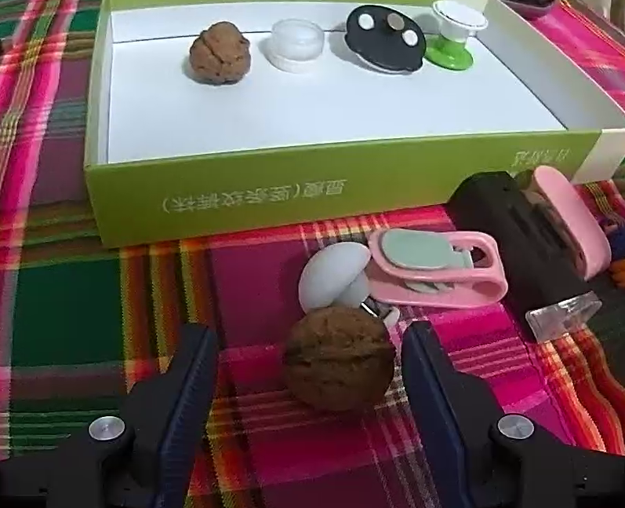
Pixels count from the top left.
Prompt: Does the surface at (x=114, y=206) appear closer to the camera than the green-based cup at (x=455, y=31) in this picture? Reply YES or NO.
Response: YES

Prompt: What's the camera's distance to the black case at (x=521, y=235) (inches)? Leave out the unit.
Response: 6

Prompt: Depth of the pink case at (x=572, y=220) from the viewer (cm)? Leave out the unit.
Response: 16

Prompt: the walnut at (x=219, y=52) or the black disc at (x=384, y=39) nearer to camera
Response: walnut

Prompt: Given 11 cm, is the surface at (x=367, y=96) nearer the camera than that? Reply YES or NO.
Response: NO

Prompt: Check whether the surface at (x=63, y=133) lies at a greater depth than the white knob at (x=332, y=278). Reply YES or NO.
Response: YES

